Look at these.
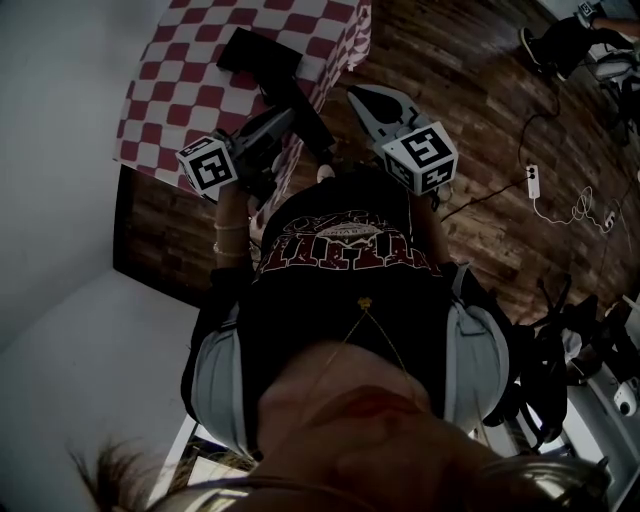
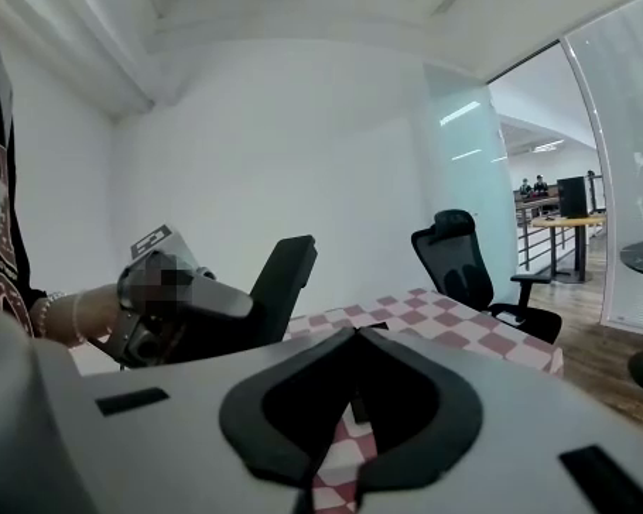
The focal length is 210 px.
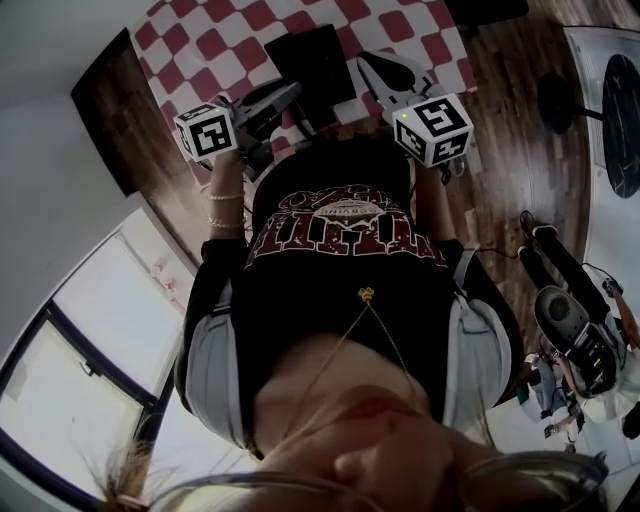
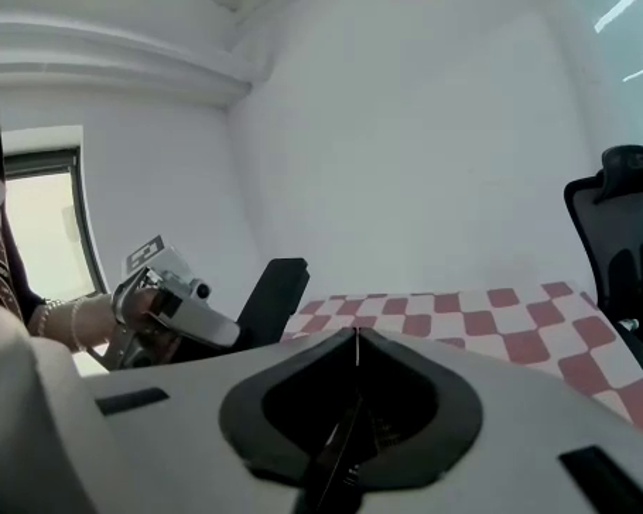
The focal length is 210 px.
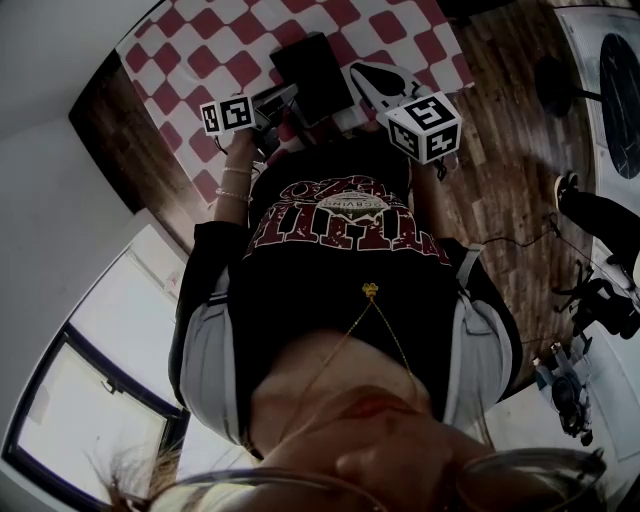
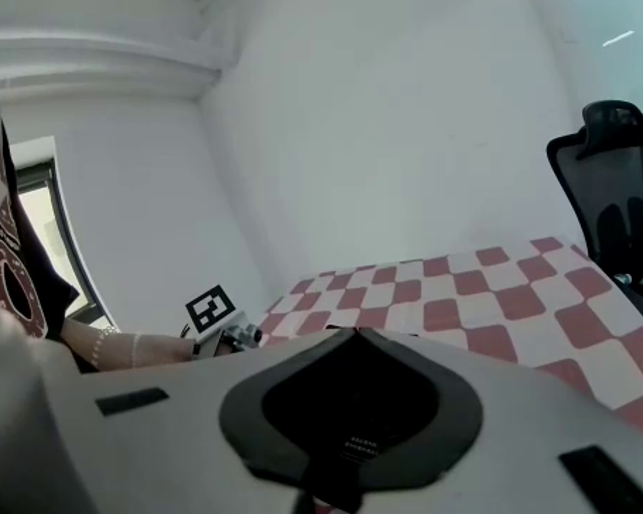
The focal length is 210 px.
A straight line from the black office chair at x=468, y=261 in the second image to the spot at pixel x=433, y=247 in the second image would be 0.27 m long.
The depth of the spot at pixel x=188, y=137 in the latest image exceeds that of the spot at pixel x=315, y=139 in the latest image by 0.24 m.
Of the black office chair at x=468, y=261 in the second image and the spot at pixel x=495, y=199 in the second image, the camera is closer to the black office chair at x=468, y=261 in the second image.
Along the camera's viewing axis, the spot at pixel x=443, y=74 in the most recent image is 0.63 m out.
